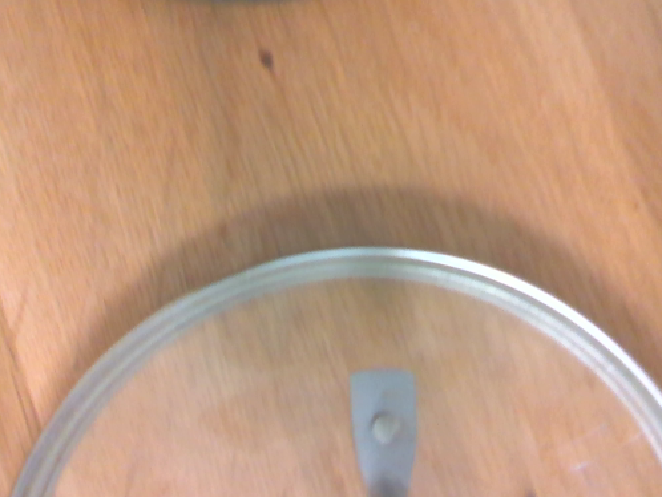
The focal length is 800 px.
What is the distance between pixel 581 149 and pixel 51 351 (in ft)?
0.47

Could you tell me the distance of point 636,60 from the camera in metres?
0.21

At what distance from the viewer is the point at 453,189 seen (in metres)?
0.21

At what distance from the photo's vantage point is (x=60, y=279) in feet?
0.67

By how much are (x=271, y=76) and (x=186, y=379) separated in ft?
0.26

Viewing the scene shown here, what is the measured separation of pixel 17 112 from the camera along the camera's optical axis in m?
0.20

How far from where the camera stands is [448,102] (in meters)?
0.21

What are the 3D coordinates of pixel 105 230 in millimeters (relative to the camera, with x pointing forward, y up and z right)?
(204, 5, -57)

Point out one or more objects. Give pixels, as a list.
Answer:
- lid (366, 420)

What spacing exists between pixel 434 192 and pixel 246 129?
0.166 ft

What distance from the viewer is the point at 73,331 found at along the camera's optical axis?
0.663 feet

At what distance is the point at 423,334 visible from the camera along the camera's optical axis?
208 mm

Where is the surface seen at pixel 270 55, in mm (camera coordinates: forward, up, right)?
(207, 49, -15)

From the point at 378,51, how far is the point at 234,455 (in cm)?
11.0

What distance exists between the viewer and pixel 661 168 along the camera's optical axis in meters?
0.21
